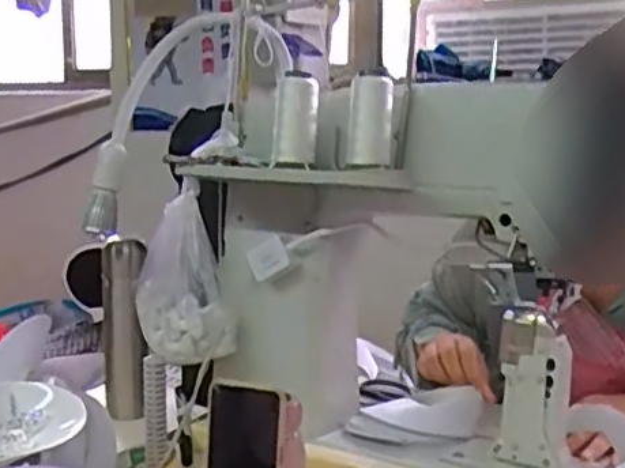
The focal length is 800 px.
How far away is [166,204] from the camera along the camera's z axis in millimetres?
975

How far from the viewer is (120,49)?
7.501 ft

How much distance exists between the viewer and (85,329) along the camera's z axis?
2172 mm

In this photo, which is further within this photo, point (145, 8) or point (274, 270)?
point (145, 8)

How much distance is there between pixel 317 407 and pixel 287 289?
0.162m

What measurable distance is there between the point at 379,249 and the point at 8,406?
0.507 metres

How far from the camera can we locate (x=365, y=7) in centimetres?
244.8

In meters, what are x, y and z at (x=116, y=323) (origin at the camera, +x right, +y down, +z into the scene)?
(-0.260, 0.118, 1.059)

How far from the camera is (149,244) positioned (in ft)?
3.315

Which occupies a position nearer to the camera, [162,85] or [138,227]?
[138,227]

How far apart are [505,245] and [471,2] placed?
161.9cm

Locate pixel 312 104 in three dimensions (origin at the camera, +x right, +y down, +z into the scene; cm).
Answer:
(0.0, -14.5, 89.2)

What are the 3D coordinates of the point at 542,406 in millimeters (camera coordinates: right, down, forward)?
(253, 189, 882)

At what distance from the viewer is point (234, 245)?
3.247 ft

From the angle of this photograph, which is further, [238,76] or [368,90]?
[238,76]

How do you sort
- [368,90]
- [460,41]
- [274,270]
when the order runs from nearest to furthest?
[368,90], [274,270], [460,41]

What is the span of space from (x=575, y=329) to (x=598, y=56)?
37.8 centimetres

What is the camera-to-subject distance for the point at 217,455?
3.028 ft

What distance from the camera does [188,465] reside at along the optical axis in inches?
37.66

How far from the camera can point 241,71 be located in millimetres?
1012

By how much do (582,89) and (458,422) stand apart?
1.486ft

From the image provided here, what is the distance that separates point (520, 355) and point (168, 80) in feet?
4.622

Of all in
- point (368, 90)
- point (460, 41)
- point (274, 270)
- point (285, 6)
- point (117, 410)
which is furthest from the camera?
point (460, 41)
